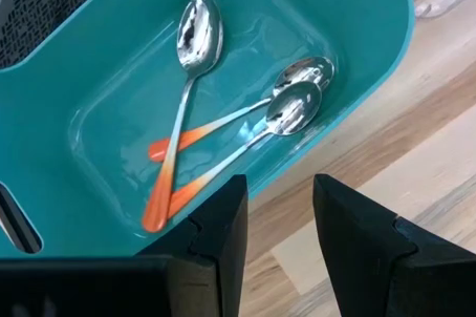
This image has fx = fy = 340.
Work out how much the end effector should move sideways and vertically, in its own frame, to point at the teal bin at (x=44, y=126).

183 millimetres left and 37 millimetres down

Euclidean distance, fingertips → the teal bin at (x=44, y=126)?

253 millimetres

